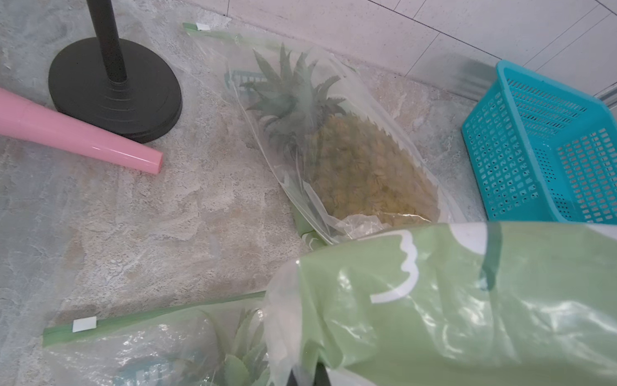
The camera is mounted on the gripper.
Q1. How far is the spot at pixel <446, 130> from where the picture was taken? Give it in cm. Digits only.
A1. 49.6

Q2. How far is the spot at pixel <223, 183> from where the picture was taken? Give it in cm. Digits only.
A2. 29.9

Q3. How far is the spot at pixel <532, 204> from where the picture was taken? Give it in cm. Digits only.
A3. 37.5

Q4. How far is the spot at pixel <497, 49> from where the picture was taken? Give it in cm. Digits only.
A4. 49.8

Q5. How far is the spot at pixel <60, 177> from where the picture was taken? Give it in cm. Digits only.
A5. 24.3

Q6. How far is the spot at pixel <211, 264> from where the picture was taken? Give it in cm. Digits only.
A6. 26.3

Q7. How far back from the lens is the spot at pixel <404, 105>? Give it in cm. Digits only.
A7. 47.4

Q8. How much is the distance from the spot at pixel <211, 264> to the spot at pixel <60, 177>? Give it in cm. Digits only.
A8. 14.4

